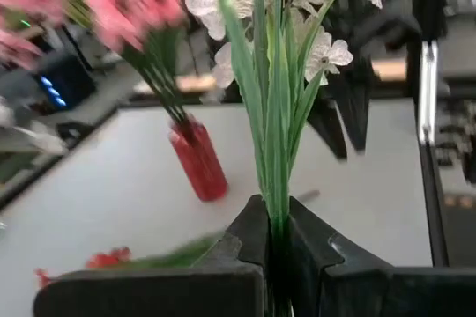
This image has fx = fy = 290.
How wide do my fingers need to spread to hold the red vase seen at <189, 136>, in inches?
1.9
